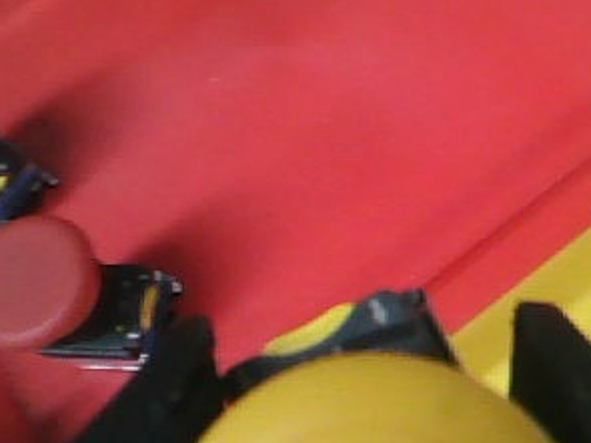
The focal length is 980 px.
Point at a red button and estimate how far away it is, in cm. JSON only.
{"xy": [31, 287], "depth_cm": 27.6}
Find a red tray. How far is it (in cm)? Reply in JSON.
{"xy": [373, 1], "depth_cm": 38.0}
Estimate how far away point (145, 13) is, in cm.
39.8
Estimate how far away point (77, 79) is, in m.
0.392
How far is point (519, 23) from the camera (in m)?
0.364
